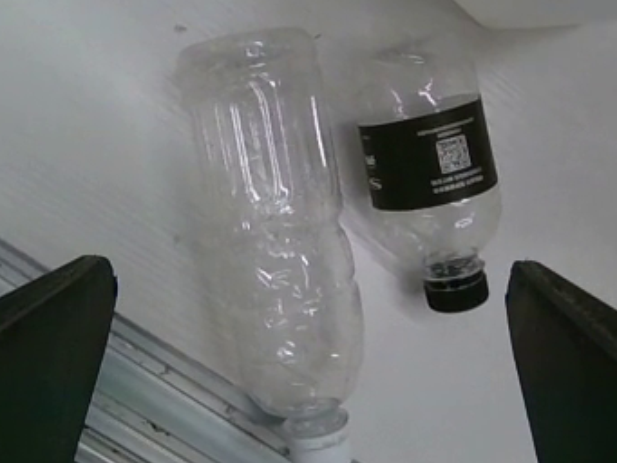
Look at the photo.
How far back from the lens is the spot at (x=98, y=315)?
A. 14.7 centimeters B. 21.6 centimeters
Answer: A
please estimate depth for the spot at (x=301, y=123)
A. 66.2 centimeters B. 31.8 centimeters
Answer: B
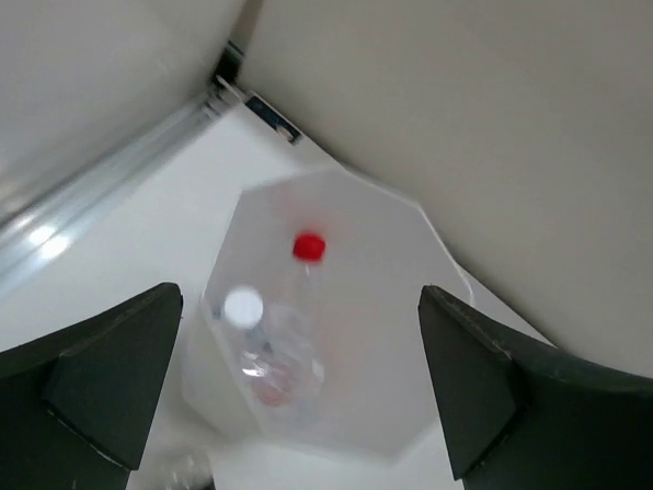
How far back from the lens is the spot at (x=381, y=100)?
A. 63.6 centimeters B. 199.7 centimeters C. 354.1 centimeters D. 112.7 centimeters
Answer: A
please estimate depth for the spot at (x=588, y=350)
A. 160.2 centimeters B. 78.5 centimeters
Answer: B
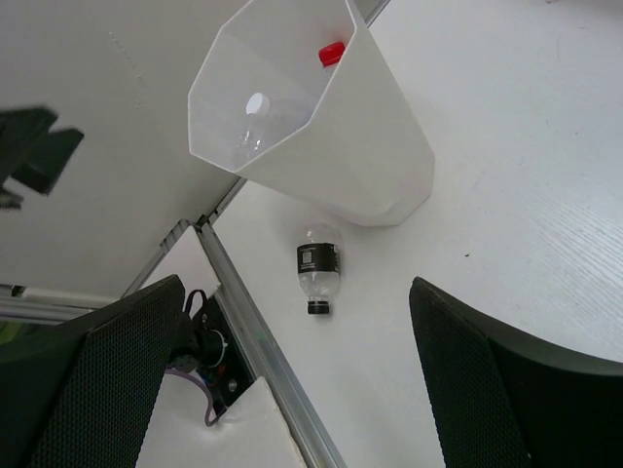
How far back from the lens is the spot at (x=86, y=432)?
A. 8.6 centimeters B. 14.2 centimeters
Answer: A
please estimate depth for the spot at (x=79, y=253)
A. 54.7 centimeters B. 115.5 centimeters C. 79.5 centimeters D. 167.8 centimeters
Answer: C
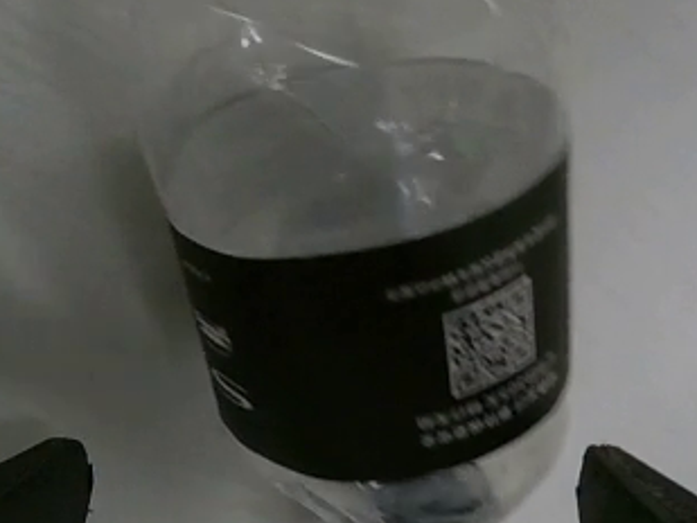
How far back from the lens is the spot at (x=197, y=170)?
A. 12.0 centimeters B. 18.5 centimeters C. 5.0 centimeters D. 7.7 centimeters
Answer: A
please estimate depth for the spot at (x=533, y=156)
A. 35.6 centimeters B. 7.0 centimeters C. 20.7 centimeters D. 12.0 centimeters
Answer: D
